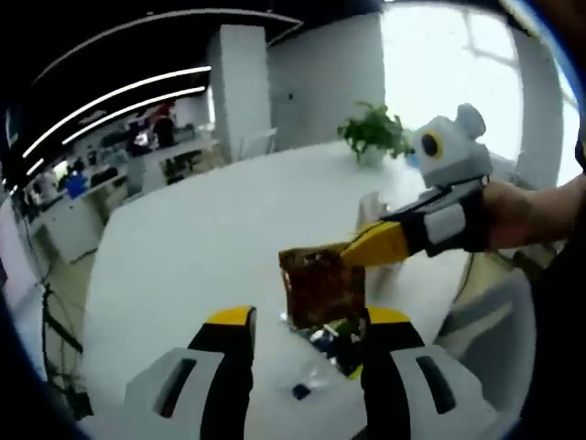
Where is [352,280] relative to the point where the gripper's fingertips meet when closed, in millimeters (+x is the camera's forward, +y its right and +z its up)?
(5, 41, 7)

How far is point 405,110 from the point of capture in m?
1.844

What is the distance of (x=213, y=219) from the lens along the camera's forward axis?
0.568 metres

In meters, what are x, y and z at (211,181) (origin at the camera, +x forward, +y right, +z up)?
(0.876, -0.423, 0.187)

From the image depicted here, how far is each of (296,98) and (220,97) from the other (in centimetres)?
133.8

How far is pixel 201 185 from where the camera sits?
82.9cm

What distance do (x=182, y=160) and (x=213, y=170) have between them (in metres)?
2.546

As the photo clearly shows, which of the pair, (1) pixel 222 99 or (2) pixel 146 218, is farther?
(1) pixel 222 99

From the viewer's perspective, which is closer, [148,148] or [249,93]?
[249,93]

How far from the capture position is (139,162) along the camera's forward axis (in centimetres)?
145.9

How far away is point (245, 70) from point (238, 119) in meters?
0.811

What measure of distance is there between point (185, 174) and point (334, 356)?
3.586 m

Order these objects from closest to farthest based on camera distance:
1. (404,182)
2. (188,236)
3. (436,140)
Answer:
1. (436,140)
2. (188,236)
3. (404,182)

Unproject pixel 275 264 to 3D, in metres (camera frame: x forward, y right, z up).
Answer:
(0.405, -0.048, -0.096)

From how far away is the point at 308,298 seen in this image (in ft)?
0.407

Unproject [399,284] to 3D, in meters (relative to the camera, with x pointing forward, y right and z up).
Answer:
(0.333, 0.202, -0.129)

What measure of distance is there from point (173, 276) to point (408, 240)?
0.454 metres

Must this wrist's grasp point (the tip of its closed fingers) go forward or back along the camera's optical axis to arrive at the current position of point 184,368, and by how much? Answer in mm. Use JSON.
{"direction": "back", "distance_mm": 81}

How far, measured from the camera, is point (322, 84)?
8.219ft

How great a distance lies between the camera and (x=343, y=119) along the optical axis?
255.7 cm

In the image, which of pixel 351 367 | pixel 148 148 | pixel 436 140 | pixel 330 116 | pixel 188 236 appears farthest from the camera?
pixel 148 148

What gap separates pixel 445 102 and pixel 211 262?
2528 mm

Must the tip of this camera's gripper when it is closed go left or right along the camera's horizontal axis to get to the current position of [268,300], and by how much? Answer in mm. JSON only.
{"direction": "left", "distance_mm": 49}

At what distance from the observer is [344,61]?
2.053m

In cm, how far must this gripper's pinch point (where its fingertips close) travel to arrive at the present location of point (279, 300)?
22.6

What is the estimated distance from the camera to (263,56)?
2.211m

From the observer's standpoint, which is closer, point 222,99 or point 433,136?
point 433,136
